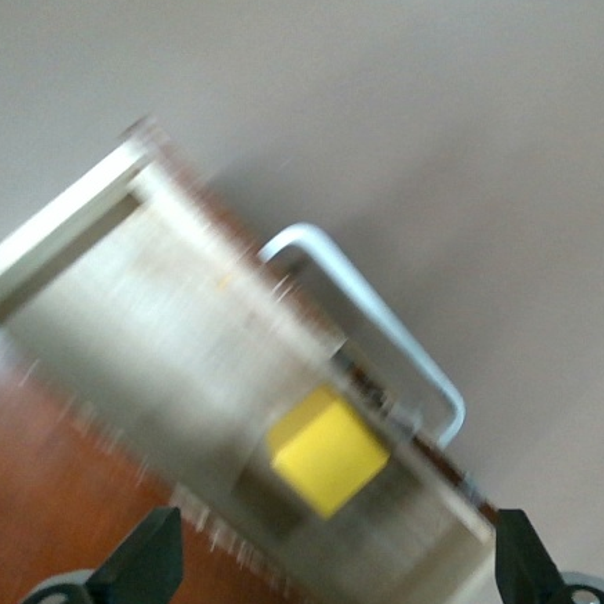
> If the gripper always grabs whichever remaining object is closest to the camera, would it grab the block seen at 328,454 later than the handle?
No.
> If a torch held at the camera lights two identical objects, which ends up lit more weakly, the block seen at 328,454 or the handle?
The handle.
